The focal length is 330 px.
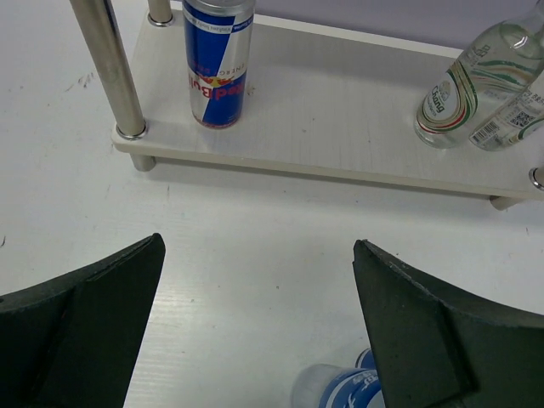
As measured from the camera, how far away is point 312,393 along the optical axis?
1.032ft

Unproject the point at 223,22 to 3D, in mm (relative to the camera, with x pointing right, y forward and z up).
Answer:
(-33, 231, 128)

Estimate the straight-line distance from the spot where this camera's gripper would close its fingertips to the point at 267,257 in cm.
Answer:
21.7

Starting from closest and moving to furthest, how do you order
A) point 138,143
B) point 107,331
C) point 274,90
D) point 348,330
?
point 107,331
point 138,143
point 348,330
point 274,90

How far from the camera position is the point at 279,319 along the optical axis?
33.9 centimetres

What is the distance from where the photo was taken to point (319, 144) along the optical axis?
355mm

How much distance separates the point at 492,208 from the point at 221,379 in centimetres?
39.8

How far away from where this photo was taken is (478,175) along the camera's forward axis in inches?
14.72

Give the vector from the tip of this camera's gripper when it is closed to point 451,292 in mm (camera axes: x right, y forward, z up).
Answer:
(54, -62, -5)

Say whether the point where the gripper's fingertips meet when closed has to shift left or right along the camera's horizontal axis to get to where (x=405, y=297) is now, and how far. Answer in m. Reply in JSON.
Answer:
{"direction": "right", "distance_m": 0.044}

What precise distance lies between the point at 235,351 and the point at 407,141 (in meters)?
0.290

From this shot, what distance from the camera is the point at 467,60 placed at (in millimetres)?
298

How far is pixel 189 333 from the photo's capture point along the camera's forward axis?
321 mm

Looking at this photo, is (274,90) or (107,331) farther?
(274,90)

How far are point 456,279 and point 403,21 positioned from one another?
39.7cm

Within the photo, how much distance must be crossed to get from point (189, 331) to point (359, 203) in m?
0.240

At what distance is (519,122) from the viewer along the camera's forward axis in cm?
33.7

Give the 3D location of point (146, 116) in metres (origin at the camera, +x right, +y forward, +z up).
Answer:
(-0.125, 0.333, 0.090)

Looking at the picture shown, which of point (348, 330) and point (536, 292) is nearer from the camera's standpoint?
point (348, 330)

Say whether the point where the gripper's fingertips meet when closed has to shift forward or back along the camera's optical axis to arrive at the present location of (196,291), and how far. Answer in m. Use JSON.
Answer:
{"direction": "forward", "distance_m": 0.188}

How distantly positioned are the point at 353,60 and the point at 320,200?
18.0 centimetres

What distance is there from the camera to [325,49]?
414 mm

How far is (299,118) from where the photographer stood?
364 mm

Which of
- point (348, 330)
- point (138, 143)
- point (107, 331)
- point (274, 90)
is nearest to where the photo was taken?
point (107, 331)

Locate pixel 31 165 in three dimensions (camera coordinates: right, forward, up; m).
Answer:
(-0.262, 0.361, 0.045)

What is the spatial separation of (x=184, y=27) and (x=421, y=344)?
261mm

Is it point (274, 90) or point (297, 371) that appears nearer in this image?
point (297, 371)
